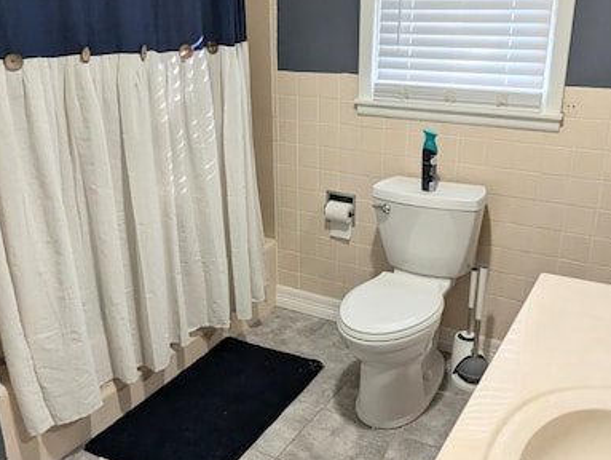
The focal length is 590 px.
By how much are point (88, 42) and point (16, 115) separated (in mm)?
328

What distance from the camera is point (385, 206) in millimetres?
2250

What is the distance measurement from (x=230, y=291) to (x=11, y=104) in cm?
121

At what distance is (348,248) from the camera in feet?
8.83

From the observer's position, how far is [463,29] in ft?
7.10

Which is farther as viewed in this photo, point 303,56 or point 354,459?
point 303,56

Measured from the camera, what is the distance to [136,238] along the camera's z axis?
2064 millimetres

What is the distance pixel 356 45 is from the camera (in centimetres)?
238

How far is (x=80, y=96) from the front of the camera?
5.85 feet

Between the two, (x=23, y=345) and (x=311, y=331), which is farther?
(x=311, y=331)

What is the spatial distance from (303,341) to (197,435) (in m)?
0.75

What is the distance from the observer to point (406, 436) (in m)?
2.07

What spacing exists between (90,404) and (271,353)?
86 centimetres

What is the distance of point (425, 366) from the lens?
2.27 metres

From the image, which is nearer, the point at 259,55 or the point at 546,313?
the point at 546,313

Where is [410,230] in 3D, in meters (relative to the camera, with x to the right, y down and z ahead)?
(0.40, 0.00, 2.22)

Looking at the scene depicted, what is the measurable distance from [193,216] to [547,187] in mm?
1332

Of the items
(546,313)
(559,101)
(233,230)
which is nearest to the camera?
(546,313)

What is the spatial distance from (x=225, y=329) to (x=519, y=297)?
4.11 feet

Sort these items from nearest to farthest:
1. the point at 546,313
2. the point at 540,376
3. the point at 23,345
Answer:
the point at 540,376, the point at 546,313, the point at 23,345

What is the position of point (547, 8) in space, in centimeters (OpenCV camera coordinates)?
(84, -76, 200)

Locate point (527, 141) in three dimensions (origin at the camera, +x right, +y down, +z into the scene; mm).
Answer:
(817, -326, 2135)

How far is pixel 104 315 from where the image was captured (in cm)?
201
